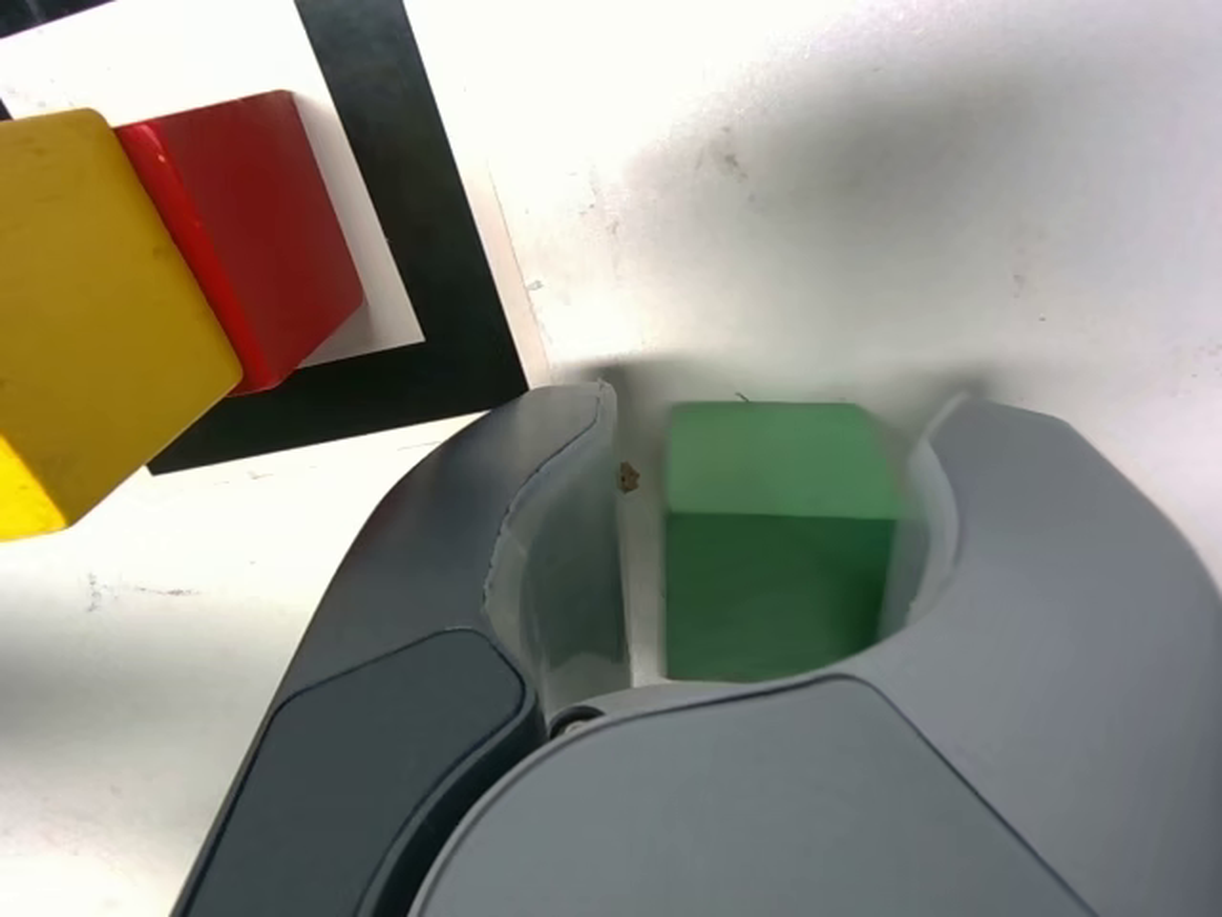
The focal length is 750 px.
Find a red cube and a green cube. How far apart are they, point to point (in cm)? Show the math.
Red cube: at (247, 230), depth ≈ 11.4 cm
Green cube: at (778, 533), depth ≈ 11.6 cm
Difference across the image ≈ 9.4 cm
Depth difference = 11.6 − 11.4 = 0.2 cm
Distance = √(difference across the image² + depth difference²) = √(9.4² + 0.2²) = 9.4 cm
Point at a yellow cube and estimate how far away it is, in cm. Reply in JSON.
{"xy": [79, 325], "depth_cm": 8.7}
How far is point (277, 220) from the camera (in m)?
0.122
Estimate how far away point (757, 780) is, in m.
0.055
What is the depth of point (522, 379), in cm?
15.6
